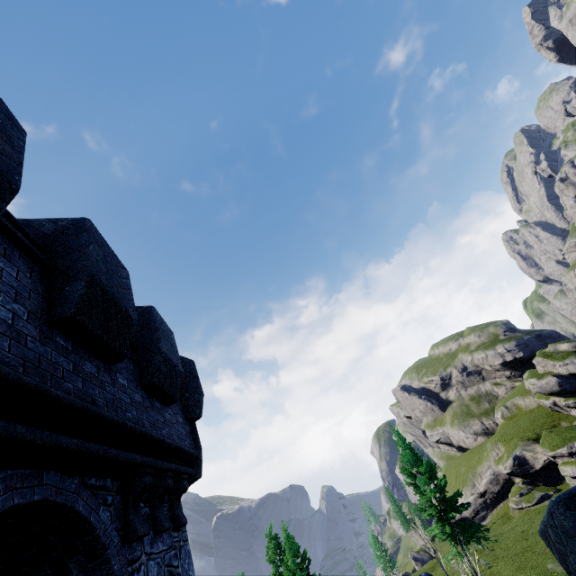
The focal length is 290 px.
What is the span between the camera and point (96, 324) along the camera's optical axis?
3756mm

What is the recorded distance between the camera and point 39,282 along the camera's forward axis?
3430 millimetres

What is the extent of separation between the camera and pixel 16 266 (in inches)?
123

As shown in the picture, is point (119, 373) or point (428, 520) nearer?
point (119, 373)

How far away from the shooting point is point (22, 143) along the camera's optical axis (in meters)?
3.11

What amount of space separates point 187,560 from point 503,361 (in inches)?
3093

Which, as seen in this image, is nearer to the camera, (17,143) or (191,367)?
(17,143)

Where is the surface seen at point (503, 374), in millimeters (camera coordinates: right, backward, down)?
(49865, -66625, 20092)

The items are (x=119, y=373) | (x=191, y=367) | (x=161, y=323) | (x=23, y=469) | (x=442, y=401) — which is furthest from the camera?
(x=442, y=401)

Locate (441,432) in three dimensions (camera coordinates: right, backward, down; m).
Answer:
(38.16, -71.62, 35.92)

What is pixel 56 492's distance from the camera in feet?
10.0

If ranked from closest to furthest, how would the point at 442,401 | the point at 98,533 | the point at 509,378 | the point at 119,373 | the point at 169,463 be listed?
1. the point at 98,533
2. the point at 119,373
3. the point at 169,463
4. the point at 509,378
5. the point at 442,401

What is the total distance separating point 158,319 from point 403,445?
31.7m

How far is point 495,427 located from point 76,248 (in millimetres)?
80076

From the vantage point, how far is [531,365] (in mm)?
63781

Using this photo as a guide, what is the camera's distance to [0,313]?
265 centimetres

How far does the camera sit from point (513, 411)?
55.0 meters

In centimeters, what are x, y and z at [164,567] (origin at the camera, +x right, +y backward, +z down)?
(-206, -480, 466)

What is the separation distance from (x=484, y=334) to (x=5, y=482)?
3511 inches

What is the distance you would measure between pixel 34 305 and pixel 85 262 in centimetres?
82

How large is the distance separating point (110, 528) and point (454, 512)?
3280 cm

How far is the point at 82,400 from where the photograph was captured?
3.39m

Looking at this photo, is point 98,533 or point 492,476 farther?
point 492,476
